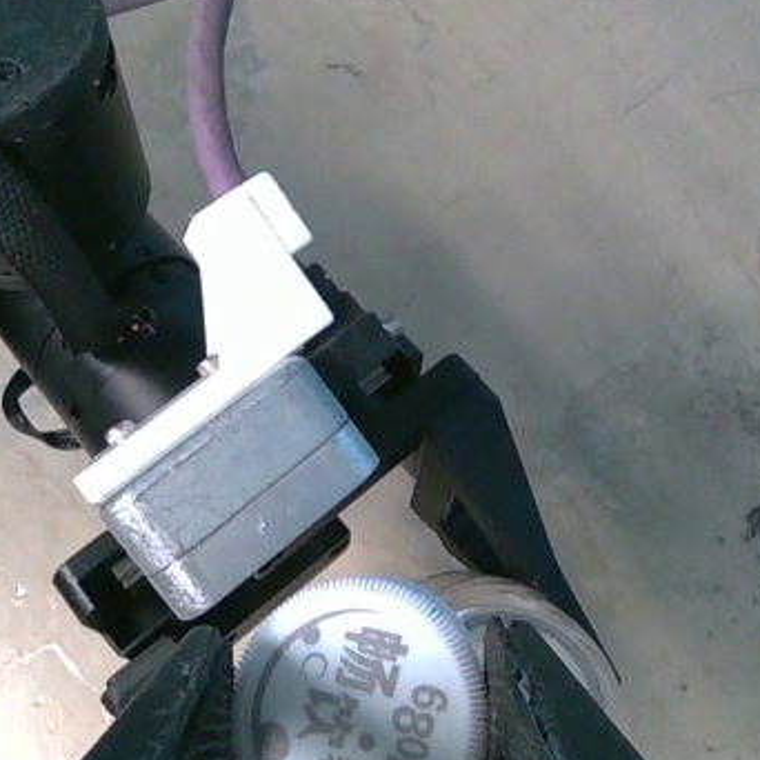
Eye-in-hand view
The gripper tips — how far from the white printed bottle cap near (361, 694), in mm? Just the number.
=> 3
